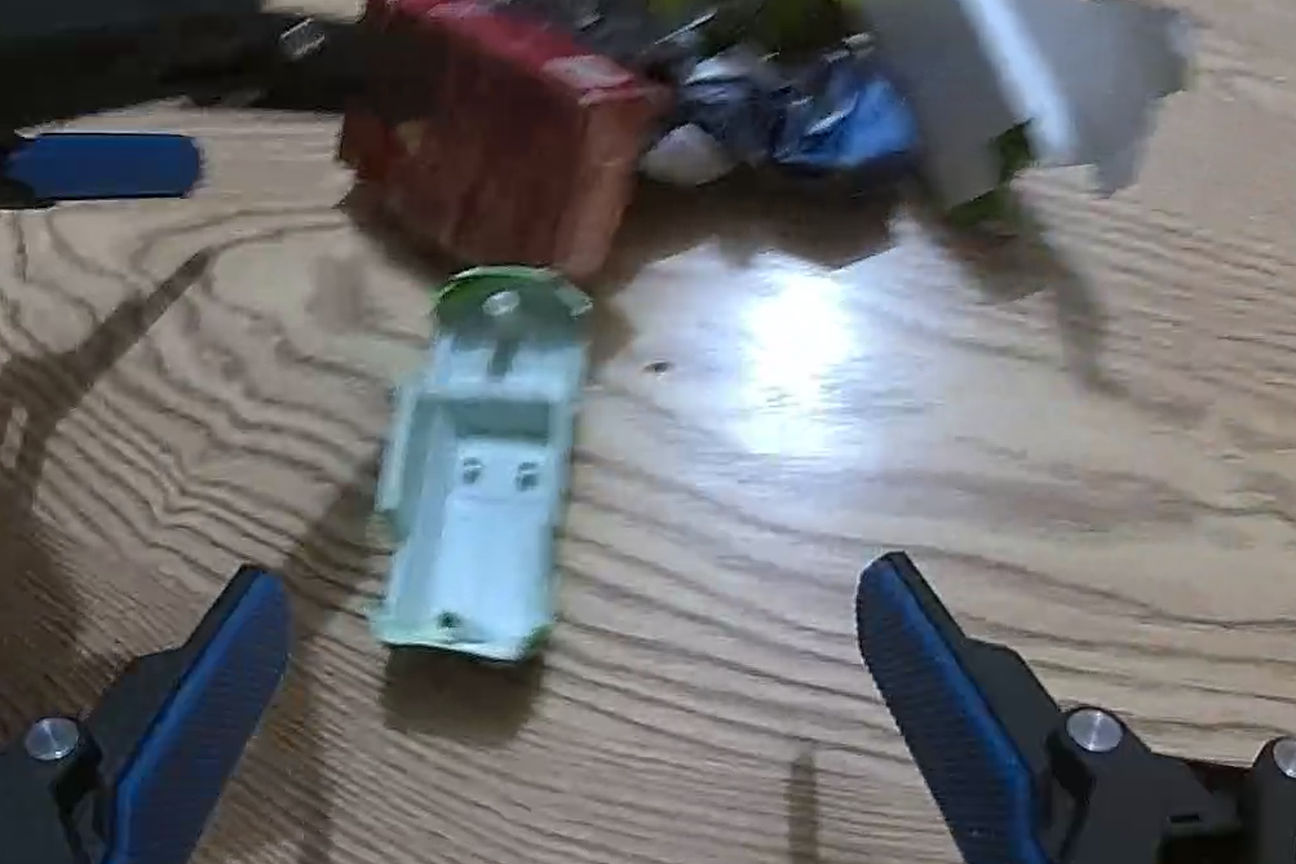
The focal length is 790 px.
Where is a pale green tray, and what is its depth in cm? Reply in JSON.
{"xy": [483, 474], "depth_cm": 15.2}
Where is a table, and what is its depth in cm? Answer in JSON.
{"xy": [1220, 487], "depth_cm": 14.2}
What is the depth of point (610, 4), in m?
0.176
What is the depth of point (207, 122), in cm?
25.7
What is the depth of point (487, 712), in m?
0.144
